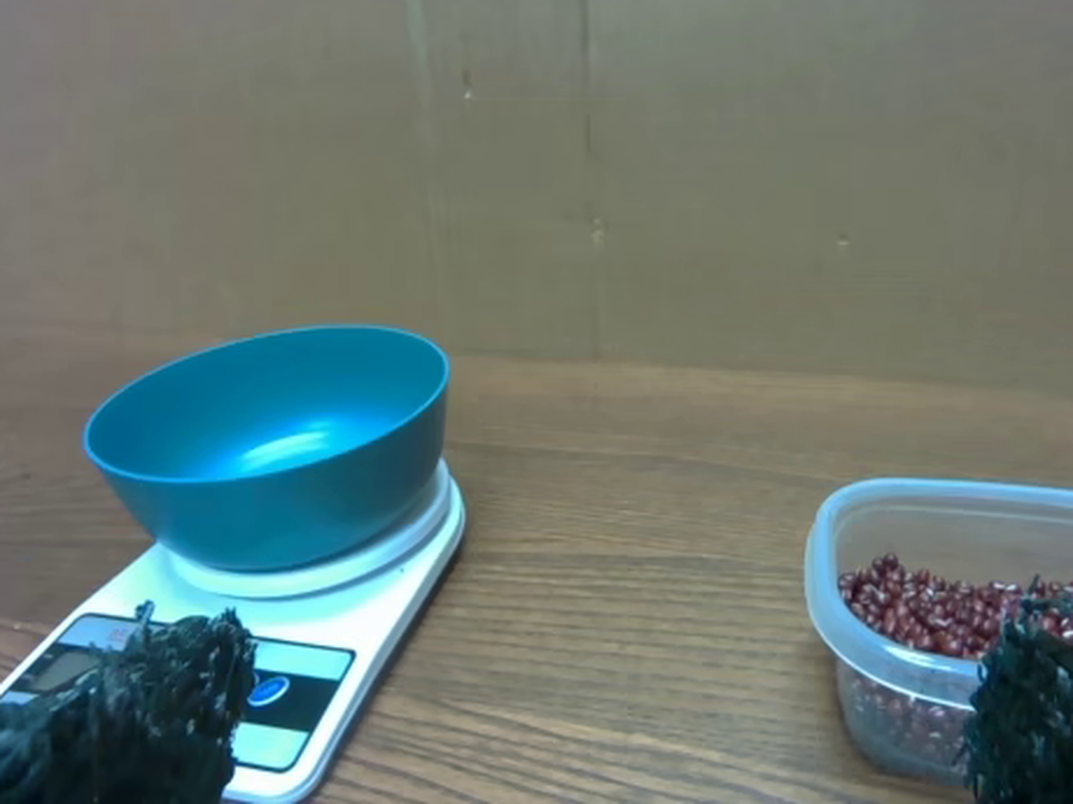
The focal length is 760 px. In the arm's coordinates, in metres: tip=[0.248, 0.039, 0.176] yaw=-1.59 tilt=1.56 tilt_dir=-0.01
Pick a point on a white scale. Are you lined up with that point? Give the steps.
White scale: at (330, 614)
Spot straight below the gripper: below the picture
Offset right in the picture ≈ -0.137 m
Offset up in the picture ≈ 0.191 m
Picture right, in the arm's axes = (cos(yaw), sin(yaw)) = (cos(-1.59), sin(-1.59)) = (-0.019, -1.000)
Picture up, in the arm's axes = (-sin(yaw), cos(yaw)) = (1.000, -0.019)
Move = offset right * picture right + offset up * picture up = -0.137 * (-0.019, -1.000) + 0.191 * (1.000, -0.019) = (0.194, 0.133) m
Target = tip + move = (0.248, 0.039) + (0.194, 0.133) = (0.442, 0.172) m
Length of the move = sqrt(0.194^2 + 0.133^2) = 0.235 m
Lined up (within 0.02 m)? 0.235 >= 0.02, so no
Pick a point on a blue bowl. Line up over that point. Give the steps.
Blue bowl: at (262, 450)
Spot straight below the gripper: below the picture
Offset right in the picture ≈ -0.212 m
Offset up in the picture ≈ 0.302 m
Picture right, in the arm's axes = (cos(yaw), sin(yaw)) = (cos(-1.59), sin(-1.59)) = (-0.019, -1.000)
Picture up, in the arm's axes = (-sin(yaw), cos(yaw)) = (1.000, -0.019)
Move = offset right * picture right + offset up * picture up = -0.212 * (-0.019, -1.000) + 0.302 * (1.000, -0.019) = (0.306, 0.206) m
Target = tip + move = (0.248, 0.039) + (0.306, 0.206) = (0.554, 0.245) m
Length of the move = sqrt(0.306^2 + 0.206^2) = 0.369 m
Lined up to begin with (within 0.02 m)? 0.369 >= 0.02, so no
